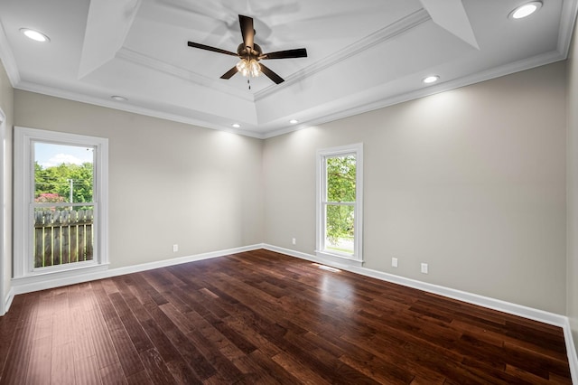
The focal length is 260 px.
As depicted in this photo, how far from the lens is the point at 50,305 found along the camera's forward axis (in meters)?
2.92

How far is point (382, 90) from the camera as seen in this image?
350 cm

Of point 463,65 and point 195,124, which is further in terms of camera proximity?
point 195,124

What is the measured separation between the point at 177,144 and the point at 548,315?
5421mm

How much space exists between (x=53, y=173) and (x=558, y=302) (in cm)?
606

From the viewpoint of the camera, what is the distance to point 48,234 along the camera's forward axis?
3.51 meters

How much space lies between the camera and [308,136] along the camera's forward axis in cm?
498

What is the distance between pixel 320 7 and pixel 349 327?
120 inches

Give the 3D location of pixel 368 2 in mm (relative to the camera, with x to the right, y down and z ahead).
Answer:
(718, -1728, 2348)

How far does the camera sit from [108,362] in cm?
195

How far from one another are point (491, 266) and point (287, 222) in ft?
11.1

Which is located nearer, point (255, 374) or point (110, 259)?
point (255, 374)

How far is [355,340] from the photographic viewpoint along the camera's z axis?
2266mm

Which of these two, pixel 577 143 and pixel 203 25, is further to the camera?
pixel 203 25

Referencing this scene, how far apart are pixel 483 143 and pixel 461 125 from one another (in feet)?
1.08

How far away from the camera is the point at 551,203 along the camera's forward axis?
2.56 meters

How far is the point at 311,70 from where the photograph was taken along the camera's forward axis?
3.61m

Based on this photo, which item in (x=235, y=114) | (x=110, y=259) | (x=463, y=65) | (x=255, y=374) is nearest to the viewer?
(x=255, y=374)

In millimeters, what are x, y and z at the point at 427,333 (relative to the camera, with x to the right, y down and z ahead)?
(1277, 1294, 2379)

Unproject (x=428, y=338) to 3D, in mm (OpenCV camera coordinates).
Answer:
(1239, 1295, 2293)

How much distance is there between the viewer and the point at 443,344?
2199 mm

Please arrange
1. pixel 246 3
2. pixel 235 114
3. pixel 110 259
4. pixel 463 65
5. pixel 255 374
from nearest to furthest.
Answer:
pixel 255 374
pixel 246 3
pixel 463 65
pixel 110 259
pixel 235 114

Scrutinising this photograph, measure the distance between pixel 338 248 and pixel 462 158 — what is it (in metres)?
2.37
